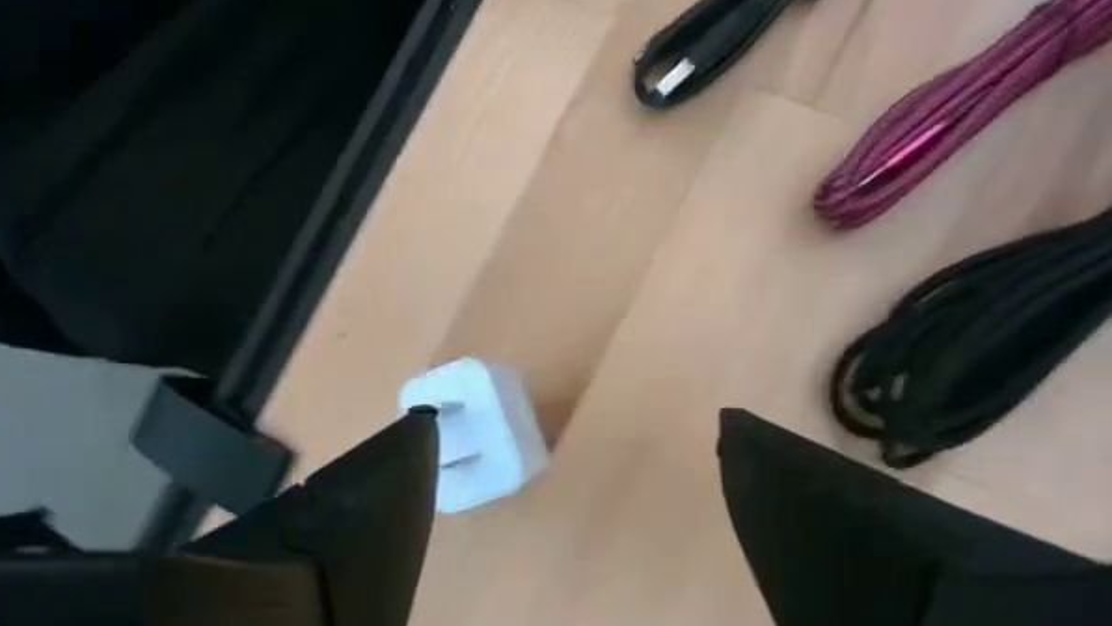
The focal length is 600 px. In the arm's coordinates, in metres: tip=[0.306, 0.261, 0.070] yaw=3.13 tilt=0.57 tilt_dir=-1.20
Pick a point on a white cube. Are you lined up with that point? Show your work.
White cube: at (474, 435)
Spot straight below the gripper: (609, 430)
Gap right in the image ~ -0.027 m
Gap up in the image ~ -0.001 m
Image right, in the arm's axes = (cos(yaw), sin(yaw)) = (cos(3.13), sin(3.13)) = (-1.000, 0.012)
Image up, in the arm's axes = (-sin(yaw), cos(yaw)) = (-0.012, -1.000)
Move = gap right * image right + gap up * image up = -0.027 * (-1.000, 0.012) + (-0.001) * (-0.012, -1.000) = (0.027, 0.001) m
Goal = tip + move = (0.306, 0.261) + (0.027, 0.001) = (0.333, 0.262) m
Length of the move = sqrt(0.027**2 + 0.001**2) = 0.027 m
Lined up (within 0.02 m)? 0.027 >= 0.02, so no
